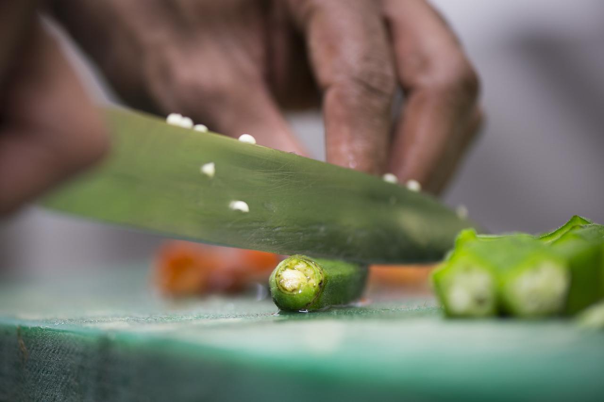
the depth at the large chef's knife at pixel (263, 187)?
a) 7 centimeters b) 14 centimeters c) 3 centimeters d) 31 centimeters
d)
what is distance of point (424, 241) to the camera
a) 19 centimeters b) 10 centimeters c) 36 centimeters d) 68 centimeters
c)
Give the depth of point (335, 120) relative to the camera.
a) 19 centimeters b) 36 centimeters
b)
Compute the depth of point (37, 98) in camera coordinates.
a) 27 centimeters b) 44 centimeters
b)
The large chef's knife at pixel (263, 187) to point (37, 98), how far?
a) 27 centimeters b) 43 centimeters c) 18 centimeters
c)
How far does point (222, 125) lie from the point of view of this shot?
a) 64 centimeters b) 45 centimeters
b)
